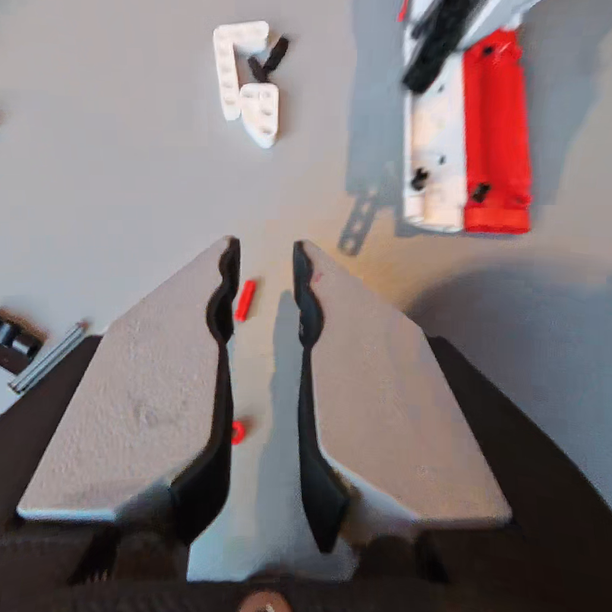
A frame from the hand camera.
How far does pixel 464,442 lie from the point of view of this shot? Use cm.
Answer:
7.7 cm
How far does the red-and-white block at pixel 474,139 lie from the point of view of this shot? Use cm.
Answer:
19.2 cm
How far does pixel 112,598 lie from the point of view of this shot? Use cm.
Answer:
5.1 cm
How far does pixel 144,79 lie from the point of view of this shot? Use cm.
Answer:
19.5 cm
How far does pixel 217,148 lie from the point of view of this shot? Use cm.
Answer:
19.1 cm
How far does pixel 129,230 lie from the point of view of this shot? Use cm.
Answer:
18.1 cm
